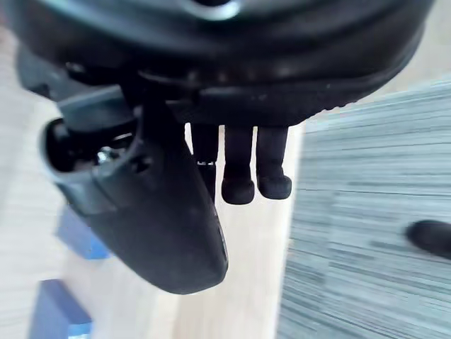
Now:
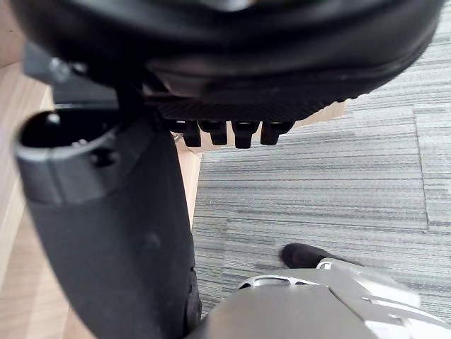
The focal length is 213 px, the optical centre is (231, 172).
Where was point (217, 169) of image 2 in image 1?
[323, 138]
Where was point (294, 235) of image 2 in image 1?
[428, 210]
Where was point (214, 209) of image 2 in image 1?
[318, 181]
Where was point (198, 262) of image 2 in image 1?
[302, 234]
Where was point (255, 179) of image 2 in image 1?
[371, 147]
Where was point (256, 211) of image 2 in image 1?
[374, 183]
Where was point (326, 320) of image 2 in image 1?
out of view
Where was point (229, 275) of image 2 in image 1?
[338, 250]
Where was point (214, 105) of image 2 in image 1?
on the gripper
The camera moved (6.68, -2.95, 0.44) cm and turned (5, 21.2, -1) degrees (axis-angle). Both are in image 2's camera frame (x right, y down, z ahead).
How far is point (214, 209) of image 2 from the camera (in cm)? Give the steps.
Same point in image 1: (318, 181)
Lens distortion: small
Without the rotation = (318, 181) rotated by (-5, -21.2, 1) degrees = (235, 199)
Parallax in x = 235 − 214 = 21 px
Pixels from centre = 235 − 231 = 4 px
Depth = (focal length × move right − pixels from centre × move ahead) ÷ parallax = (213 × 6.68 − 4 × 0.44) ÷ 21 = (1422.84 − 1.76) ÷ 21 = 1421.08 ÷ 21 = 67.7 cm
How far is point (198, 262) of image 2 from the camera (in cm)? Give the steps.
Same point in image 1: (302, 234)
Lens distortion: small
Without the rotation = (302, 234) rotated by (-5, -21.2, 1) degrees = (220, 252)
Parallax in x = 220 − 198 = 22 px
Pixels from centre = 220 − 231 = -11 px
Depth = (focal length × move right − pixels from centre × move ahead) ÷ parallax = (213 × 6.68 − (-11) × 0.44) ÷ 22 = (1422.84 − (-4.84)) ÷ 22 = 1427.68 ÷ 22 = 64.9 cm
